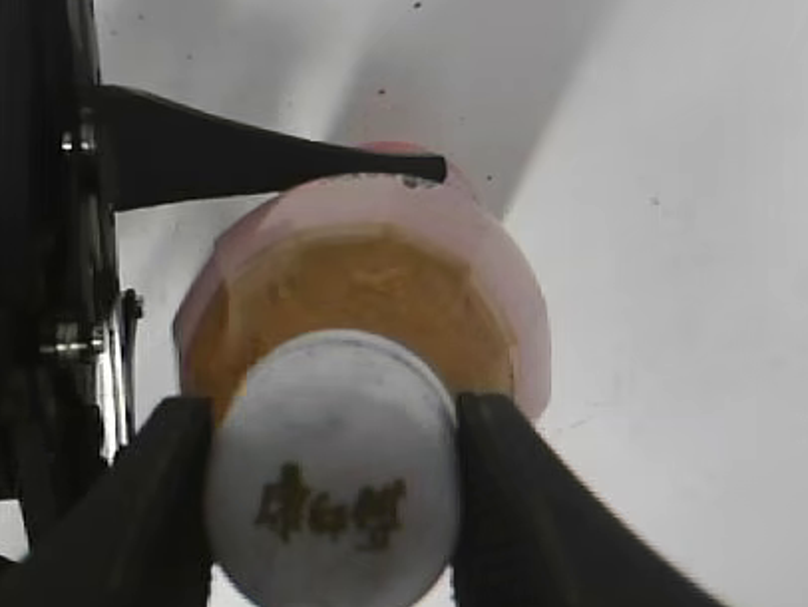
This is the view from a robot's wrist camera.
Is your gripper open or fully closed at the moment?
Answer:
It's partly open, with its fingers apart on either side of a round, pale object.
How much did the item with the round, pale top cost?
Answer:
I can't tell its price from this photo.
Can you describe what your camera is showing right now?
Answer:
Two dark gripper fingers are on either side of a round, pale grey top with brownish handwritten-looking marks on it. Just beyond it is a rounded pinkish object with an orange-brown area, on a whitish surface with small dark specks. Black parts with shiny metal fittings run down the left side, and a dark tapered piece sticks out from them.
